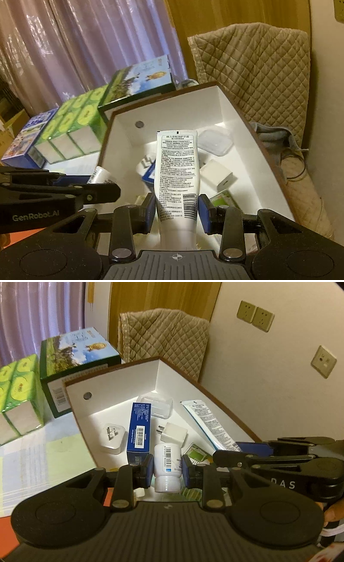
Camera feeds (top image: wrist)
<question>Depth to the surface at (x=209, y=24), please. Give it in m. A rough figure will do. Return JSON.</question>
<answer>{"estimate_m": 0.52}</answer>
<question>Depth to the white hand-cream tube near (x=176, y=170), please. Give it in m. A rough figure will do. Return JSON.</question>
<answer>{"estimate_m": 0.16}</answer>
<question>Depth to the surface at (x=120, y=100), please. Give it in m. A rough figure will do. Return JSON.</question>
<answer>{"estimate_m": 0.44}</answer>
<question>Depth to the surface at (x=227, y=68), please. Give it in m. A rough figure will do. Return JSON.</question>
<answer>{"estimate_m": 0.55}</answer>
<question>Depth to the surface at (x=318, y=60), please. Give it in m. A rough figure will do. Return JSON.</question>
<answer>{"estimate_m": 0.50}</answer>
